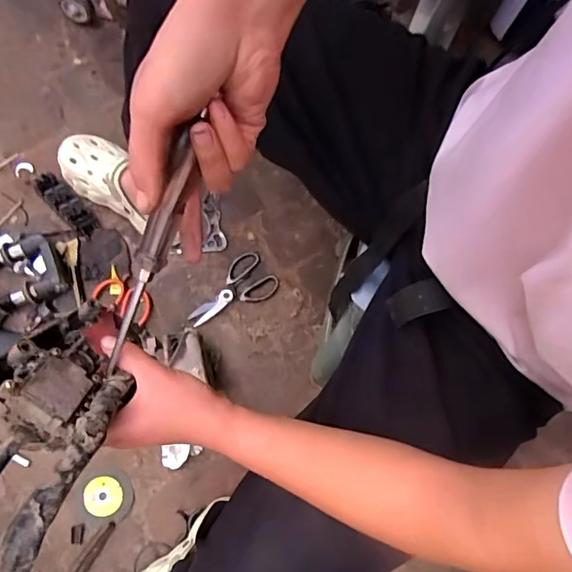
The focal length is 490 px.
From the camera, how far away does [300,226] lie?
98.5 centimetres

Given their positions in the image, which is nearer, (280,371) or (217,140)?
(217,140)

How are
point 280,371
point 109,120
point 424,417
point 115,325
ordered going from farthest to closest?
point 109,120, point 280,371, point 424,417, point 115,325

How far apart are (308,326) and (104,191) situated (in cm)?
44.2

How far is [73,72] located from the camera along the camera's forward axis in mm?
1024

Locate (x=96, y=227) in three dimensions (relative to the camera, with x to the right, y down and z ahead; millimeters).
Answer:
(-353, -99, 938)

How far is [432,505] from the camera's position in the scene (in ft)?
1.045

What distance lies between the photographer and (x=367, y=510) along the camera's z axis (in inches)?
13.29

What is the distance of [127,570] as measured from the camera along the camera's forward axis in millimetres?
773

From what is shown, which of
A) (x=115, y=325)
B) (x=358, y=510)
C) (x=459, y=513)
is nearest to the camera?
(x=459, y=513)

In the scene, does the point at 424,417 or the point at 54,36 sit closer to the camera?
the point at 424,417

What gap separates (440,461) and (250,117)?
279mm

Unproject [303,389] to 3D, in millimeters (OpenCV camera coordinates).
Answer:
(33, 200, 891)

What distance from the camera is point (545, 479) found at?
0.303 m

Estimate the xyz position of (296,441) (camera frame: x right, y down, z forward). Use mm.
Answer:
(8, 124, 366)

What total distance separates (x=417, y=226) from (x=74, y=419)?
0.343 m

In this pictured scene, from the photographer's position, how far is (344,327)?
0.687 meters

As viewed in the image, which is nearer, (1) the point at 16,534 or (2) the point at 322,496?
(1) the point at 16,534

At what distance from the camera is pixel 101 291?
2.915 feet

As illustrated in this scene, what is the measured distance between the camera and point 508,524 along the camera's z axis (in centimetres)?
29.3

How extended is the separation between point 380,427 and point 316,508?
12.6 centimetres

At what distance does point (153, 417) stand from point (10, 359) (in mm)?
106

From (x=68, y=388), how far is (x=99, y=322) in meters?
0.079
